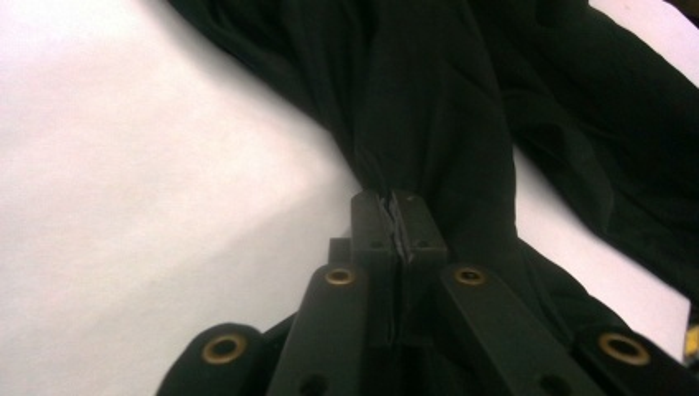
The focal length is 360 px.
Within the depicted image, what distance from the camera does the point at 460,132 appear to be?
116 mm

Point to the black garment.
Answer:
(462,99)

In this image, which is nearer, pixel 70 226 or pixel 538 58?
pixel 70 226

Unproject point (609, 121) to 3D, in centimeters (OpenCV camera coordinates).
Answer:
(14.5, -4.3, 19.9)

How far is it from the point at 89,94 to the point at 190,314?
70mm

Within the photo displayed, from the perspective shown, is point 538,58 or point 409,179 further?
point 538,58

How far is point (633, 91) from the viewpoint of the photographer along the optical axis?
19.6cm

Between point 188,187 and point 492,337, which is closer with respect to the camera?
point 492,337

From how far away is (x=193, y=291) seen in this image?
0.09m

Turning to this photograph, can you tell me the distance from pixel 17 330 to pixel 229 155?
0.209ft

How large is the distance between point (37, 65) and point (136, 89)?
25 mm

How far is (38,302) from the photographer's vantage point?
0.08 m

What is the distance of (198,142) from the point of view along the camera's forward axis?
10.9 centimetres

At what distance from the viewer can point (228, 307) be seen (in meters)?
0.09

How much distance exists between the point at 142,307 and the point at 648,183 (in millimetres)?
245

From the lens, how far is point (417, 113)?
0.12 m

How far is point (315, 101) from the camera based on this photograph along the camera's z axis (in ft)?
0.36

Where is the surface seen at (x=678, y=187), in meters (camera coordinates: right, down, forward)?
(0.180, -0.006, 0.195)
